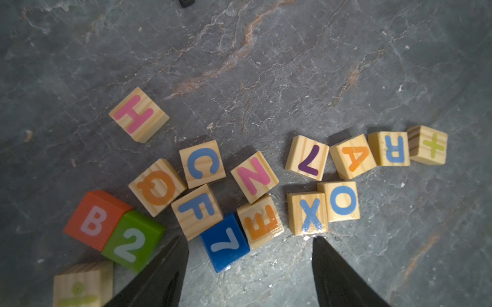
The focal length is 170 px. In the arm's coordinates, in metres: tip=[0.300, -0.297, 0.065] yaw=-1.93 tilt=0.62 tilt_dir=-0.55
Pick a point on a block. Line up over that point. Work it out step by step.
Block: pixel (137, 114)
Where the gripper would land: (241, 225)
Gap right in the picture ~ -0.081 m
Gap up in the picture ~ 0.080 m
Picture right, in the arm's axes = (cos(yaw), sin(yaw)) = (cos(-1.93), sin(-1.93)) = (-0.352, -0.936)
Picture up, in the arm's axes = (-sin(yaw), cos(yaw)) = (0.936, -0.352)
Move = gap right * picture right + gap up * picture up = -0.081 * (-0.352, -0.936) + 0.080 * (0.936, -0.352) = (0.103, 0.048) m
Goal = tip + move = (0.300, -0.297) + (0.103, 0.048) = (0.403, -0.249) m
Length of the move = sqrt(0.103**2 + 0.048**2) = 0.114 m
Lined up before moving (within 0.02 m)? 0.114 >= 0.02, so no
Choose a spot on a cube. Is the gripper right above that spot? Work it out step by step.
Cube: pixel (159, 184)
Where the gripper would land: (241, 225)
Gap right in the picture ~ -0.062 m
Gap up in the picture ~ 0.030 m
Picture right, in the arm's axes = (cos(yaw), sin(yaw)) = (cos(-1.93), sin(-1.93)) = (-0.352, -0.936)
Picture up, in the arm's axes = (-sin(yaw), cos(yaw)) = (0.936, -0.352)
Move = gap right * picture right + gap up * picture up = -0.062 * (-0.352, -0.936) + 0.030 * (0.936, -0.352) = (0.050, 0.047) m
Goal = tip + move = (0.300, -0.297) + (0.050, 0.047) = (0.350, -0.250) m
Length of the move = sqrt(0.050**2 + 0.047**2) = 0.069 m
Lined up (within 0.02 m)? 0.069 >= 0.02, so no
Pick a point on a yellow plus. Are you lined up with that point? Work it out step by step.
Yellow plus: pixel (433, 144)
Where the gripper would land: (241, 225)
Gap right in the picture ~ 0.184 m
Gap up in the picture ~ 0.064 m
Picture right, in the arm's axes = (cos(yaw), sin(yaw)) = (cos(-1.93), sin(-1.93)) = (-0.352, -0.936)
Picture up, in the arm's axes = (-sin(yaw), cos(yaw)) = (0.936, -0.352)
Move = gap right * picture right + gap up * picture up = 0.184 * (-0.352, -0.936) + 0.064 * (0.936, -0.352) = (-0.005, -0.195) m
Goal = tip + move = (0.300, -0.297) + (-0.005, -0.195) = (0.295, -0.492) m
Length of the move = sqrt((-0.005)**2 + (-0.195)**2) = 0.195 m
Lined up (within 0.02 m)? 0.195 >= 0.02, so no
